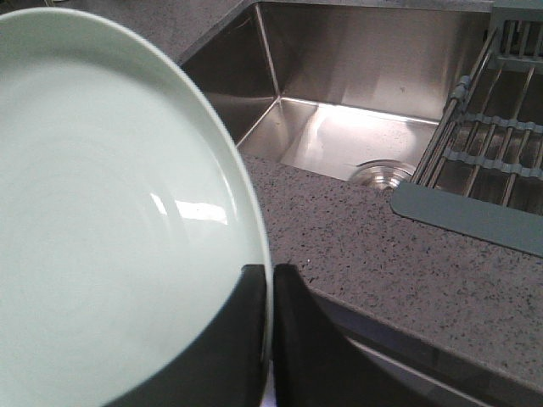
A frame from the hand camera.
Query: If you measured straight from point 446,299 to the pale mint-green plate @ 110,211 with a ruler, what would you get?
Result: 23.3 cm
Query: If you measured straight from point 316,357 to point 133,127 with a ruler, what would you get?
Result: 12.0 cm
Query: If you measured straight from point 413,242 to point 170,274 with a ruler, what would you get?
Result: 22.8 cm
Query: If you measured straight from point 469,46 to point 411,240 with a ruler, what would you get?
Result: 38.2 cm
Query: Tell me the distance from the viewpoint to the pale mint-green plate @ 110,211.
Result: 15.8 cm
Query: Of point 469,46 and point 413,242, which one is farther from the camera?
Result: Point 469,46
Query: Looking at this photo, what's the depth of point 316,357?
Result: 7.2 cm
